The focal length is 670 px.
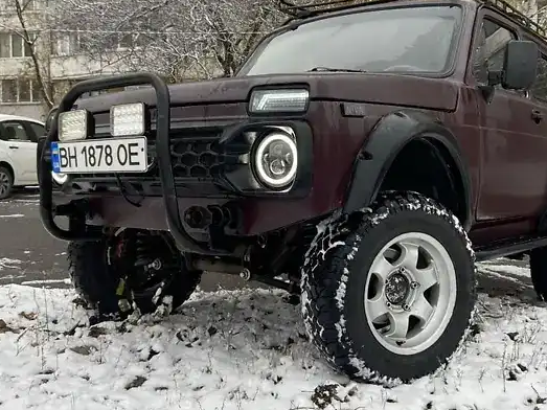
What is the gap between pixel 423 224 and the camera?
9.49 ft

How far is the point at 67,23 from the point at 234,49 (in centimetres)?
722

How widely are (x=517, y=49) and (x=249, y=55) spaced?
5.84 feet

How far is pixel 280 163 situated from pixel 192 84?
2.07ft

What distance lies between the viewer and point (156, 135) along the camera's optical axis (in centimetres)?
273

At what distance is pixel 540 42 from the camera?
183 inches

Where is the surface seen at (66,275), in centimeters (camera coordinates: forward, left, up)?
(577, 176, -60)

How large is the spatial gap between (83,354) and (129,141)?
3.83ft

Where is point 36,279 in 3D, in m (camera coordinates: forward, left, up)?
(5.54, 1.93, -0.61)

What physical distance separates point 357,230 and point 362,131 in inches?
16.1

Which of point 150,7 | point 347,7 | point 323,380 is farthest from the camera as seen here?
point 150,7

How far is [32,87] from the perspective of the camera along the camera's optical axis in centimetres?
3609

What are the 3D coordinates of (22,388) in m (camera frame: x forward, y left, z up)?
(2.89, 1.06, -0.77)

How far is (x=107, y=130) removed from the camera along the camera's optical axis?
126 inches

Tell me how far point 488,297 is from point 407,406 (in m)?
2.29

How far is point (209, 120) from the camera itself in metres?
2.78

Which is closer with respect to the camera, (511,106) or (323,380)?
(323,380)

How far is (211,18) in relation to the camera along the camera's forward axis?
1869cm

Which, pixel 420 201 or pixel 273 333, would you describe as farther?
pixel 273 333

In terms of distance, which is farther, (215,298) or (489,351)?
(215,298)

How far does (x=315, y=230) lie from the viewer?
301 cm

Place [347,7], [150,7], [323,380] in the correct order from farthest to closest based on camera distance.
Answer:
[150,7], [347,7], [323,380]

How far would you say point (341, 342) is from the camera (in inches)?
105
